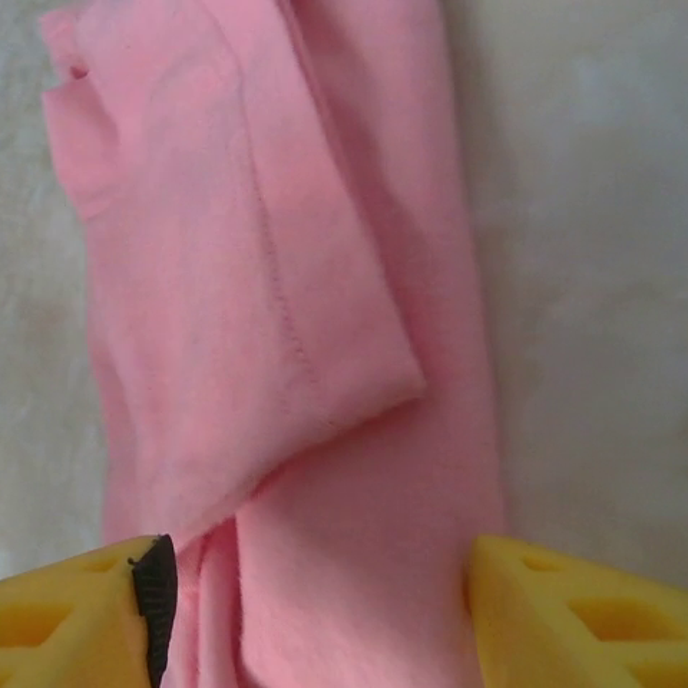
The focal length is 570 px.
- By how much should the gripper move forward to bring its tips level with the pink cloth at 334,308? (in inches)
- 1.2 inches
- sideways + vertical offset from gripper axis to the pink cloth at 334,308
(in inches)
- right 0.1 inches and up 1.3 inches
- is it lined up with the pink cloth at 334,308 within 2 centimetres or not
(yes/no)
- no
